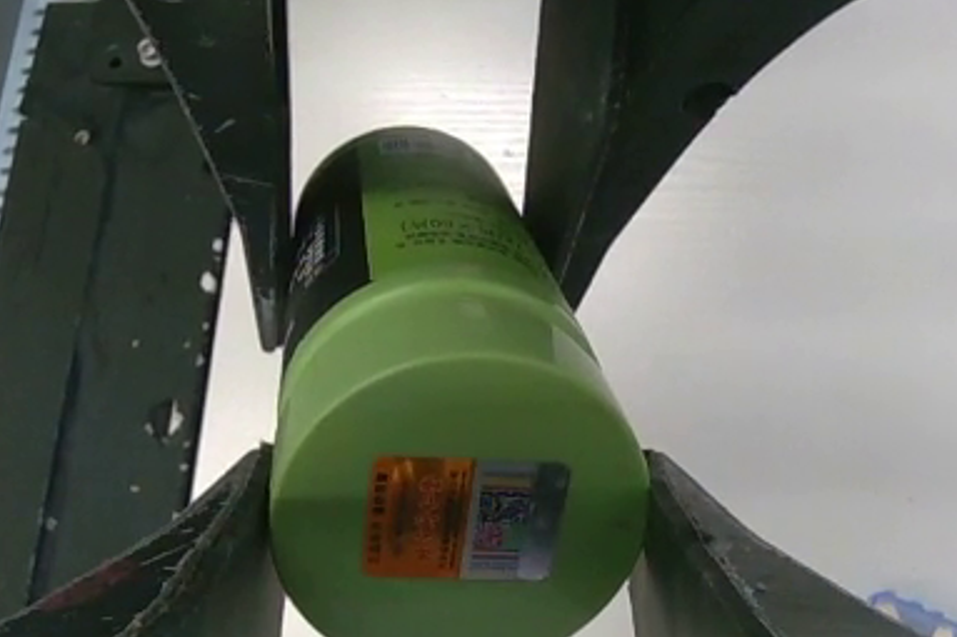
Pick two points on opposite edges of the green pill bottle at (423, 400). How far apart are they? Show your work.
Physical span ≈ 4.5 cm
Endpoints: (279, 387), (623, 419)
Apparent span = √((623 − 279)² + (419 − 387)²) = 345 px
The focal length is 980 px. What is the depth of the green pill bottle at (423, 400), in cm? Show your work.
Depth = focal length × physical span ÷ apparent span = 980 × 4.5 ÷ 345 = 12.8 cm
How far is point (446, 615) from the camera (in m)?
0.130
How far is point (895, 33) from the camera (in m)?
0.430
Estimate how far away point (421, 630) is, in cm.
13.1
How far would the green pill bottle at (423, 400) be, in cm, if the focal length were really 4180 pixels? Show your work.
Depth = focal length × physical span ÷ apparent span = 4180 × 4.5 ÷ 345 = 54.5 cm
